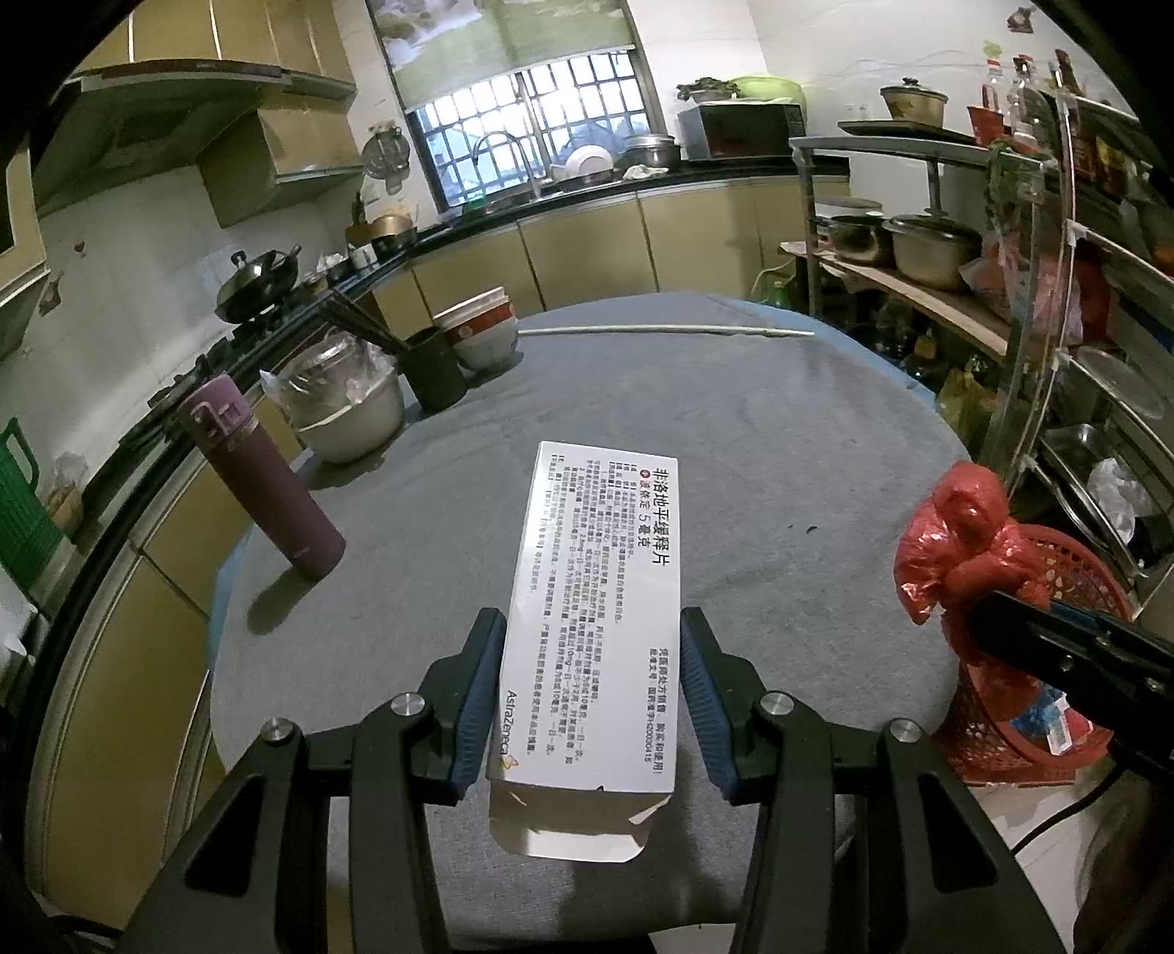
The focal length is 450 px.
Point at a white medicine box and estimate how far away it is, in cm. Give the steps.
Position in the image: (595, 632)
Opposite edges: (505, 644), (678, 665)
Span in the image = √((678 - 505)² + (665 - 644)²) = 174 px
True span ≈ 4.4 cm
Distance = focal length · true span / span in the image = 450 · 4.4 / 174 = 11.4 cm
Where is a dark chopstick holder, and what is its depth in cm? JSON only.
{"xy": [434, 368], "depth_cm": 56.2}
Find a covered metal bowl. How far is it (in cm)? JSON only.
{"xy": [345, 412], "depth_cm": 48.8}
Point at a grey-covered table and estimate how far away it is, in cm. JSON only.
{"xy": [734, 441], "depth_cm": 38.9}
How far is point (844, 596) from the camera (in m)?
0.251
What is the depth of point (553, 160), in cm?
172.7
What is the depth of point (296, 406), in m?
0.484
